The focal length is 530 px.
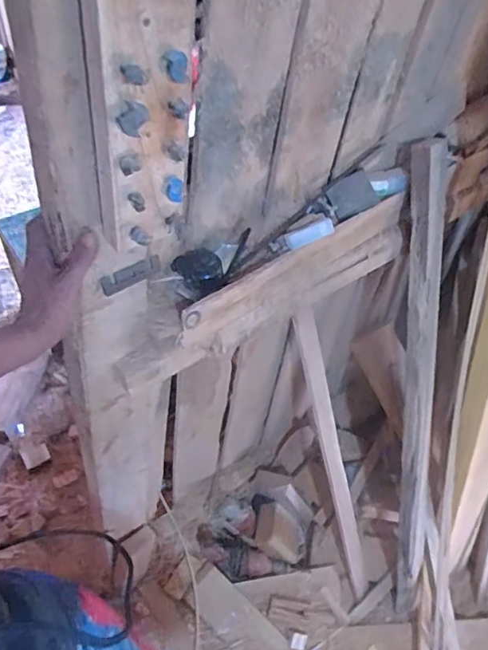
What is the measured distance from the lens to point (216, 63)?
2.069ft

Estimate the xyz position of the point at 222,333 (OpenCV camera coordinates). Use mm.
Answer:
(-34, 14, 859)

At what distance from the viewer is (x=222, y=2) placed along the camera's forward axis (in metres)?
0.577

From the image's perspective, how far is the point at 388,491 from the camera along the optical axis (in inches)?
65.25

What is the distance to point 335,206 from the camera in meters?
0.893

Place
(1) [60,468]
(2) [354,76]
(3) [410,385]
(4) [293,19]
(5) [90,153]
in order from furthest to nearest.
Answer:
(1) [60,468] > (3) [410,385] > (2) [354,76] > (4) [293,19] > (5) [90,153]

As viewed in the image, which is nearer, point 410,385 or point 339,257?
point 339,257

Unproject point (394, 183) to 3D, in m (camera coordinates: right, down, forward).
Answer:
(0.266, -0.249, 0.929)

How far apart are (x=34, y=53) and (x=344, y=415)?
152.6 centimetres

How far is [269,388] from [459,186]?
0.671 meters

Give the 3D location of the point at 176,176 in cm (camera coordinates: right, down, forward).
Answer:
(-7.0, -15.4, 55.8)

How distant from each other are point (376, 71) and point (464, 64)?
255 mm

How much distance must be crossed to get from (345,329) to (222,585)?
2.579ft

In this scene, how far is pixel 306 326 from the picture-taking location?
122.4cm

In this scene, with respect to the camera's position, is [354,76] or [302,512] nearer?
[354,76]

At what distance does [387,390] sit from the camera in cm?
155.0

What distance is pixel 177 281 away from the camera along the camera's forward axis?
2.705 feet

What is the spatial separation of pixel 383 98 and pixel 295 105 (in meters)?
0.201

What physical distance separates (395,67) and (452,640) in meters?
1.414

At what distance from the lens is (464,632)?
56.31 inches

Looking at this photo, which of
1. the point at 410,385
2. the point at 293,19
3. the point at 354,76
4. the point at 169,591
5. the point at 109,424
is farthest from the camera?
the point at 169,591

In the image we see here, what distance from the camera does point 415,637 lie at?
1.415m

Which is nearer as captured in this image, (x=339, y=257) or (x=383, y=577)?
(x=339, y=257)
